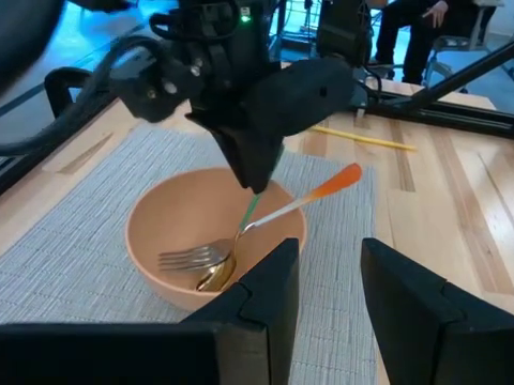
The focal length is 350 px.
<question>The bowl @ column 187, row 213, relative to the gripper: left side or right side?
A. right
B. left</question>
<answer>B</answer>
<question>After a 41 cm push forward along its pointing axis, is the end effector still shy of the bowl @ column 187, row 213?
A. Yes
B. No</question>
<answer>B</answer>
